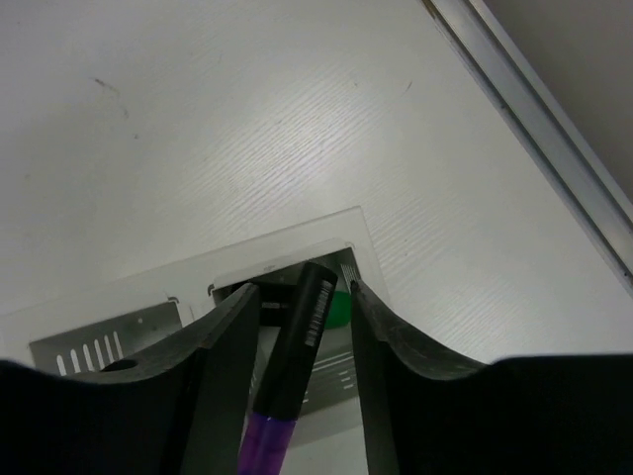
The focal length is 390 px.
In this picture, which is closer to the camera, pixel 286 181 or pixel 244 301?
pixel 244 301

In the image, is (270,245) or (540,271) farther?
(540,271)

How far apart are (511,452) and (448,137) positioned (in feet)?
1.093

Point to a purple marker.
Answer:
[297,346]

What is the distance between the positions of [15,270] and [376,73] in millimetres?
336

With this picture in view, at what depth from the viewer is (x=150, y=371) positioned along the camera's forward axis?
69 millimetres

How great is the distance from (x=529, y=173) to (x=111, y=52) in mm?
366

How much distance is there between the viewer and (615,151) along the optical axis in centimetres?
34.1

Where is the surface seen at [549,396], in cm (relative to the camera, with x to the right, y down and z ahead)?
(1.9, 1.3, 3.2)

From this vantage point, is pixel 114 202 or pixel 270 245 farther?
pixel 114 202

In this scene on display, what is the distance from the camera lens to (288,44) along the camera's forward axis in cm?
32.6

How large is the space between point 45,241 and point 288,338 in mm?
249

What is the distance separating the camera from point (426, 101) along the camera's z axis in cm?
33.2

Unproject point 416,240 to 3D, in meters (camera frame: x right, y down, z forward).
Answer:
(0.083, 0.001, 0.328)

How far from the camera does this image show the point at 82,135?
0.314 meters

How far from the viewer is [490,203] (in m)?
0.333

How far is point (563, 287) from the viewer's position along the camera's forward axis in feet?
1.098

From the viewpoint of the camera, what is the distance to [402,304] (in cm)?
32.6
